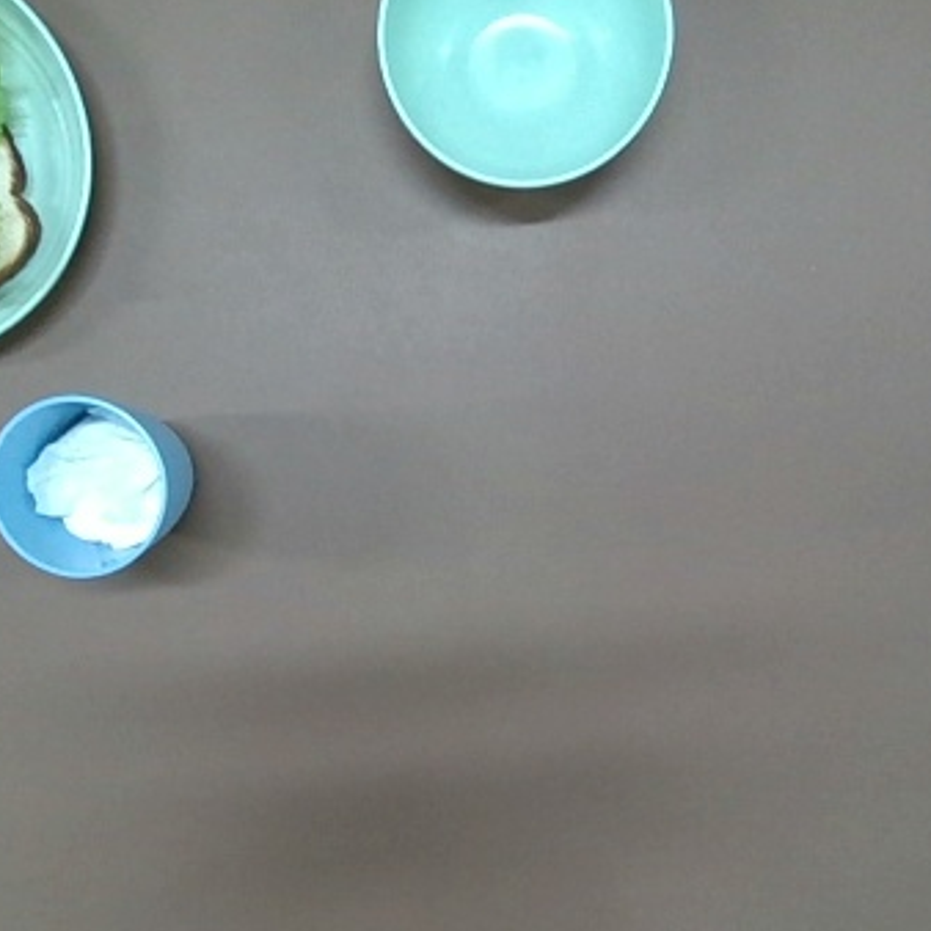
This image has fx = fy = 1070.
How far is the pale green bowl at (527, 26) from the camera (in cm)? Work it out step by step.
Real size ≈ 13.4 cm
Edges: (378, 41), (673, 41)
Apparent size = 673 − 378 = 295 px
Depth = focal length × real size ÷ apparent size = 1070 × 13.4 ÷ 295 = 48.6 cm
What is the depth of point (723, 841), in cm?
59.1
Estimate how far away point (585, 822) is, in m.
0.589
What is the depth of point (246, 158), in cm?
53.6
